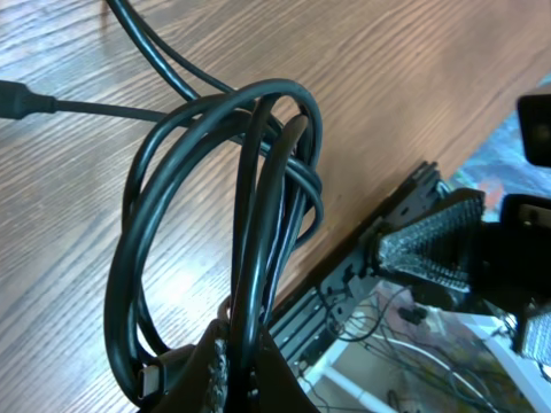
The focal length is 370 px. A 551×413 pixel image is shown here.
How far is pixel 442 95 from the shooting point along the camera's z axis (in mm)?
535

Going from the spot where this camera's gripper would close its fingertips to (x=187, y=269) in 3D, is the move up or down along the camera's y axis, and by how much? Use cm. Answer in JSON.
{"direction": "down", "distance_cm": 2.6}

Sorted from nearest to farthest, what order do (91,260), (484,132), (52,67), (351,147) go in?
1. (52,67)
2. (91,260)
3. (351,147)
4. (484,132)

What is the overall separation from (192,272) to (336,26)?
0.982 feet

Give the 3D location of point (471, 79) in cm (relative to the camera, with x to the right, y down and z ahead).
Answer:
(28.5, -18.6, 56.9)

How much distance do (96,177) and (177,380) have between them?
0.868ft

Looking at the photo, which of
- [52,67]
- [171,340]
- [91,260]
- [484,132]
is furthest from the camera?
[484,132]

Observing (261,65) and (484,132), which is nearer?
(261,65)

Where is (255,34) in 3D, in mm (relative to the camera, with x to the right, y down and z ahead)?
(-20, -162, 351)

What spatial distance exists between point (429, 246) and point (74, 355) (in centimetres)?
29.0

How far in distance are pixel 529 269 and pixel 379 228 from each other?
238mm

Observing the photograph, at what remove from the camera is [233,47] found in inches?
13.36

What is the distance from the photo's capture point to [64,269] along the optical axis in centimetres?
28.5

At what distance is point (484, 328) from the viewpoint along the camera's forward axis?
1.167 ft

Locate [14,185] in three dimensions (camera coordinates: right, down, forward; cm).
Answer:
(-19.1, -1.5, 25.5)

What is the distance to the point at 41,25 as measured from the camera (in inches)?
9.82

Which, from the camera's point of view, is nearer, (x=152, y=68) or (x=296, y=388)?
(x=296, y=388)

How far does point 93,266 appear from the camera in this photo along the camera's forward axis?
299 millimetres

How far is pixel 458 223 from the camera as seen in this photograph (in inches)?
9.34

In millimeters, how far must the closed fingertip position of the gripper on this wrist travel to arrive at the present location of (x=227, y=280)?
290

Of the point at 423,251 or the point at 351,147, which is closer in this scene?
the point at 423,251

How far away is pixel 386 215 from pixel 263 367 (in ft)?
1.429

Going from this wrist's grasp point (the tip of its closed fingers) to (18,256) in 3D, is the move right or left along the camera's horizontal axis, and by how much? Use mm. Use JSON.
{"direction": "left", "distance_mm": 185}

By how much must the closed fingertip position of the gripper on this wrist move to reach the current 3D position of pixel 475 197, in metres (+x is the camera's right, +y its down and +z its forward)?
(0.131, -0.039, 0.143)

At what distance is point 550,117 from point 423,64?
1.096 feet

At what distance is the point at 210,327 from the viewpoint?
3.38 inches

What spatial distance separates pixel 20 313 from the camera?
0.271 meters
